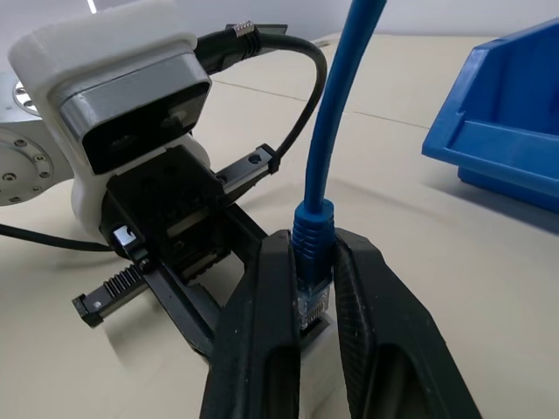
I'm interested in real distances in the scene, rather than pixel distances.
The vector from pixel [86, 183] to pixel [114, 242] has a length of 2.7 cm.
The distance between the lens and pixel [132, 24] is 9.2 cm.
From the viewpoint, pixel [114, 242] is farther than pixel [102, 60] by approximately 5.6 cm.
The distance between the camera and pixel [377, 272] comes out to 7.2 cm.
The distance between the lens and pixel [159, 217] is 12.6 cm.
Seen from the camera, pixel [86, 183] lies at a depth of 13.2 cm.
